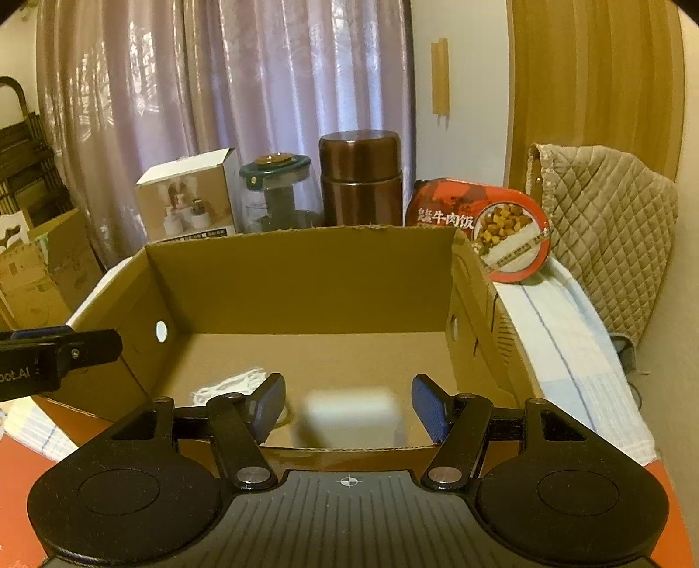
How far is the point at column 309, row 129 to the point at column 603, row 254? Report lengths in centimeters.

109.4

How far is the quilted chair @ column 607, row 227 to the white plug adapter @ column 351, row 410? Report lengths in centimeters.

54.2

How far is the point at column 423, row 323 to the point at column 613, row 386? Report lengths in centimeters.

23.6

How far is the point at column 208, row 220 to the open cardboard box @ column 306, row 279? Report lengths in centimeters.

19.0

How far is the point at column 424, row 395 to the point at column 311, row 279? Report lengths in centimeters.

22.3

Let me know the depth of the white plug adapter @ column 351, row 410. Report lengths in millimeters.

286

